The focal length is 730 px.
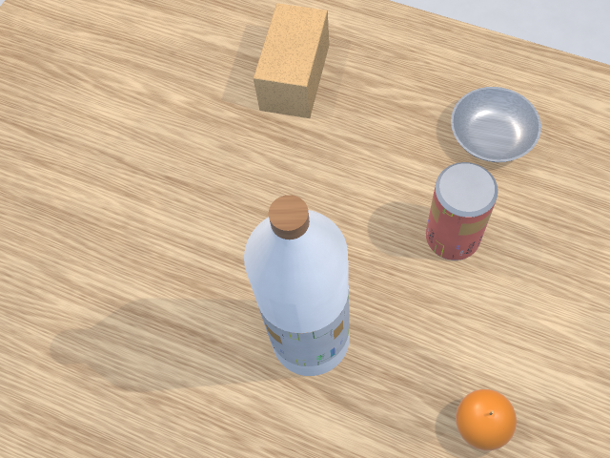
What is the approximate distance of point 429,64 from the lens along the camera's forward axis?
98.2 cm

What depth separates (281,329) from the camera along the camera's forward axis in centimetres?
67.0

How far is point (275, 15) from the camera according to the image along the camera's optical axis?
37.13 inches

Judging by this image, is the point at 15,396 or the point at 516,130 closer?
the point at 15,396

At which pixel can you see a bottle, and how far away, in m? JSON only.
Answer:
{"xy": [301, 285], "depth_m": 0.585}

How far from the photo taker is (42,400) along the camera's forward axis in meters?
0.81

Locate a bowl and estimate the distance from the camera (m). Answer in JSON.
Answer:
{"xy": [496, 124], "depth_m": 0.929}

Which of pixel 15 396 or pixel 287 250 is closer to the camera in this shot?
pixel 287 250

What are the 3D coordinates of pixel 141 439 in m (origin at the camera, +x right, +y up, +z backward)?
(-0.175, -0.225, -0.788)

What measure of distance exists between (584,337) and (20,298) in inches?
25.66

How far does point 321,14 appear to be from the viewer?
939 millimetres

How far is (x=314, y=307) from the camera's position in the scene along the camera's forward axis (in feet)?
2.01

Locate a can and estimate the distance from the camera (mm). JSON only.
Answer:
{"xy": [460, 210], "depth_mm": 747}

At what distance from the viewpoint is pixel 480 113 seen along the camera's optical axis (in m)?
0.94

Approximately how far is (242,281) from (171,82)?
1.018 feet

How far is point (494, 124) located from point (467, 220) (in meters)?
0.23

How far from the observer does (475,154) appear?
2.894 feet

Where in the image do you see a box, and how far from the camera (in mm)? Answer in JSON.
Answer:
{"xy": [292, 60], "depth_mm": 910}

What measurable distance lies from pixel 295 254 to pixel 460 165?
0.28 m

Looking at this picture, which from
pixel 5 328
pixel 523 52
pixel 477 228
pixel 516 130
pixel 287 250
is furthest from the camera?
pixel 523 52

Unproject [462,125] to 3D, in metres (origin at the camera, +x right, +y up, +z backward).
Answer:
(0.202, 0.133, -0.924)
